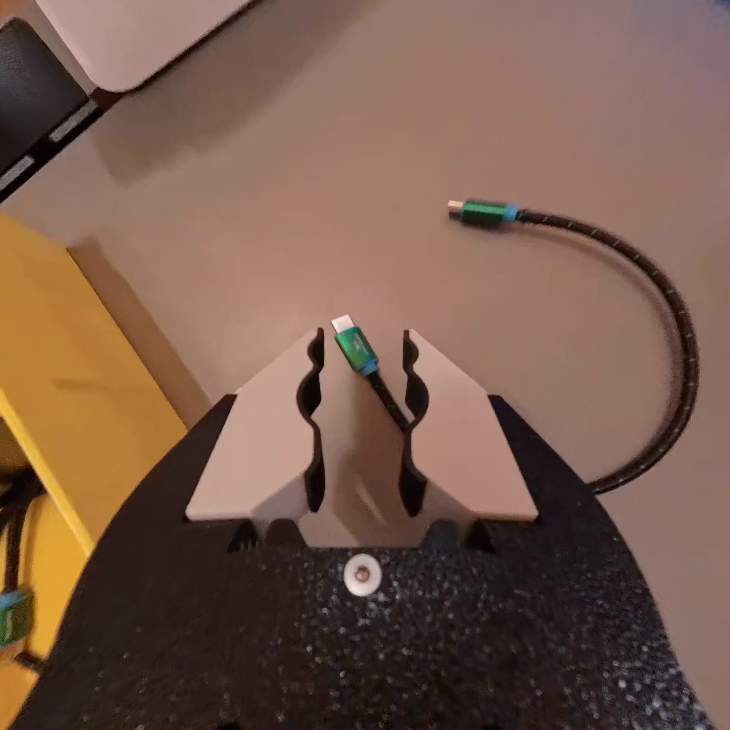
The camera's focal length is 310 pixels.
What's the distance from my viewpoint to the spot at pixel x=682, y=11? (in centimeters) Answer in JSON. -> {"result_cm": 20.6}
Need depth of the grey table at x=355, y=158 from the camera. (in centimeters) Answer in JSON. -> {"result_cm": 21.6}
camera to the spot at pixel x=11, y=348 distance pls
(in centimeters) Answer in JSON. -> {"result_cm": 12.7}
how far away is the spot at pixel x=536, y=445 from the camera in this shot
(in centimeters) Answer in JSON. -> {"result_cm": 7.8}
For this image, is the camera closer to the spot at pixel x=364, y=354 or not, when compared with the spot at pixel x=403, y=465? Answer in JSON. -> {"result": false}
